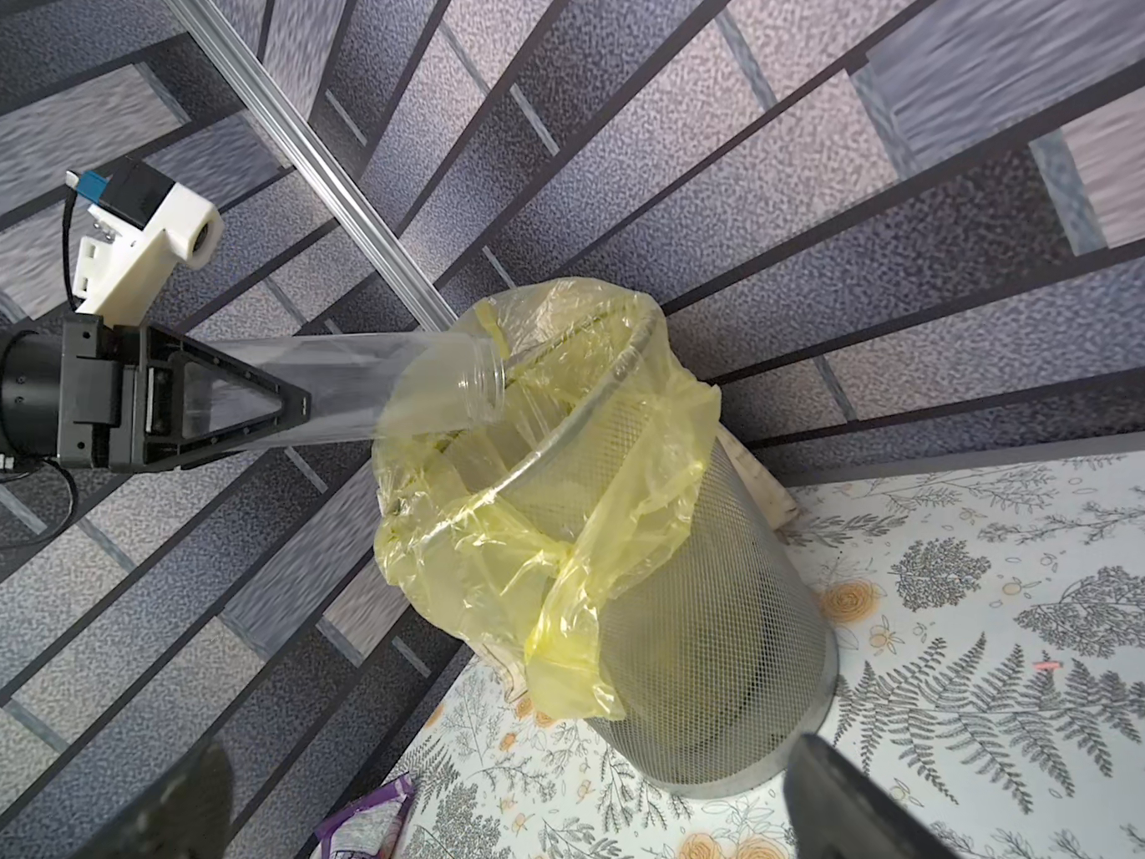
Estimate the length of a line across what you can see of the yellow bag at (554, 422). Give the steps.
Real size ~ 27.2 cm
Edge pixels: (474, 646), (605, 283)
Apparent size = sqrt((605 - 474)**2 + (646 - 283)**2) = 386 px
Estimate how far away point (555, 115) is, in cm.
52.9
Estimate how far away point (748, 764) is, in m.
0.368
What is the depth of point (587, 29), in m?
0.463
